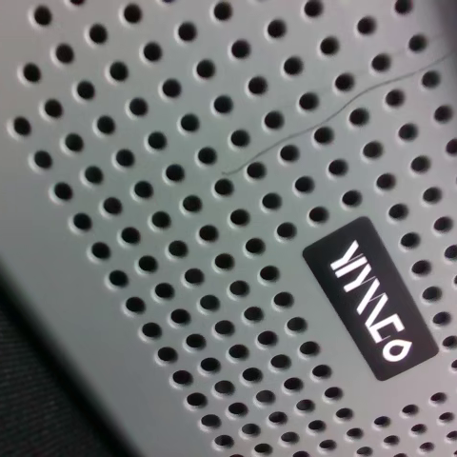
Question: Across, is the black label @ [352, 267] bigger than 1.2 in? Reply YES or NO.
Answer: NO

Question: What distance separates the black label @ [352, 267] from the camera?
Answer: The depth is 166 mm.

